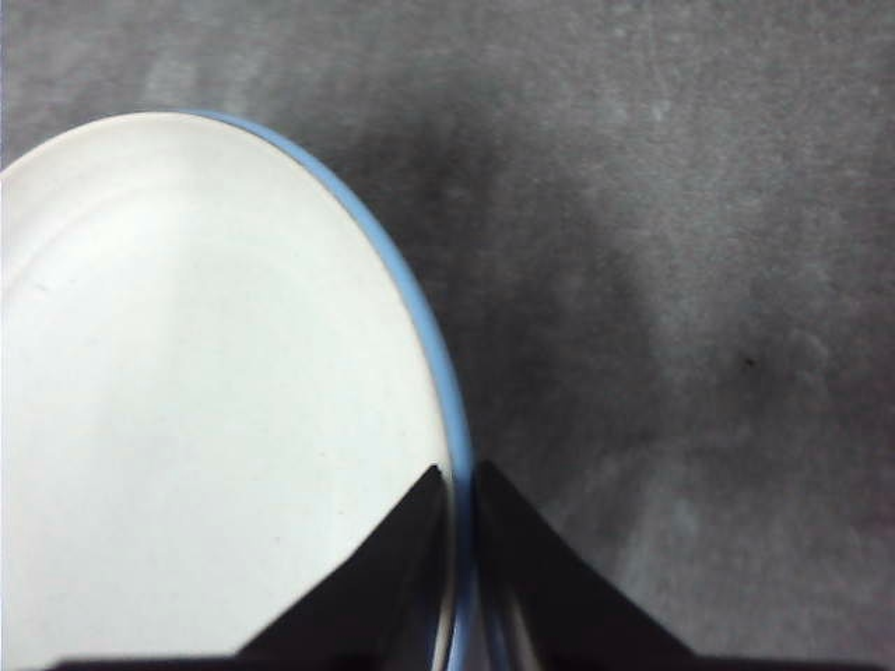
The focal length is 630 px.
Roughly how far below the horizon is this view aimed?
60 degrees
